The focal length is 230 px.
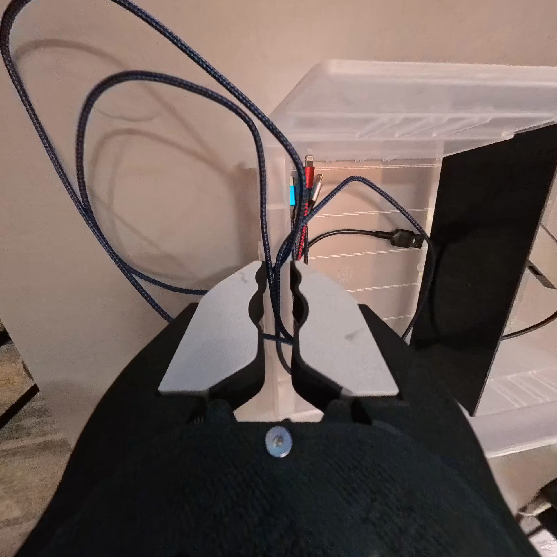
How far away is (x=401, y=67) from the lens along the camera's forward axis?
7.5cm

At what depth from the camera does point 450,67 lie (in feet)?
0.255

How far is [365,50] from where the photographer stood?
0.520 ft

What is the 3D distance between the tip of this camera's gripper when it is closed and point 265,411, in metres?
0.180

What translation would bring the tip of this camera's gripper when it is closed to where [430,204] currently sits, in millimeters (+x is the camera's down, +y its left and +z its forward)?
(-55, -130, 56)

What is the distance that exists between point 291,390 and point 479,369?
13.9cm

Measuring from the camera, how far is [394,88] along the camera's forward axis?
3.23 inches

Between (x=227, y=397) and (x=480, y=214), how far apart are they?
0.643 feet

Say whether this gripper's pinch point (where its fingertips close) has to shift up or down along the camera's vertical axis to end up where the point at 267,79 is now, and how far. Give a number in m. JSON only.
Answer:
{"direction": "up", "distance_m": 0.124}

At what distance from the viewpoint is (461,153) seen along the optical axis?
17.0 centimetres

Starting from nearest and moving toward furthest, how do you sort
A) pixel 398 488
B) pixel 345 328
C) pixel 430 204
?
pixel 398 488 → pixel 345 328 → pixel 430 204

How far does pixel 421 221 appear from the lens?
204 millimetres

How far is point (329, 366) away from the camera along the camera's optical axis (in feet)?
0.231

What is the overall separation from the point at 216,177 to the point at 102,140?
7.3 centimetres

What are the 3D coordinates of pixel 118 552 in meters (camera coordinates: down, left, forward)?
(0.043, 0.025, 0.037)

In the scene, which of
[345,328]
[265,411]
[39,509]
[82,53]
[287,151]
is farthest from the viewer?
[39,509]

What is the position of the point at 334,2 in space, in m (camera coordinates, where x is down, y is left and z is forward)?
(-0.174, -0.035, 0.148)

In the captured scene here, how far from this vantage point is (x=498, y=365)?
22.6cm

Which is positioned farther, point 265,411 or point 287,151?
point 265,411

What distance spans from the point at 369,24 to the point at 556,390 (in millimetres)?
321

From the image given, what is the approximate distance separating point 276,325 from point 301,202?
0.071m

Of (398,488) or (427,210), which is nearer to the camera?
(398,488)

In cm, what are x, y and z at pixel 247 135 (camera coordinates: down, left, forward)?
(-10.0, 2.1, 16.3)

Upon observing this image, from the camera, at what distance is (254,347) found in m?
0.076

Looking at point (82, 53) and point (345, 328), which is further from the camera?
point (82, 53)

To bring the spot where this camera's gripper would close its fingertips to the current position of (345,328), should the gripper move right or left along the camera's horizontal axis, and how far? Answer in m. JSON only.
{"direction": "right", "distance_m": 0.024}

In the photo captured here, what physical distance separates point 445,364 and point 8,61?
1.176 feet
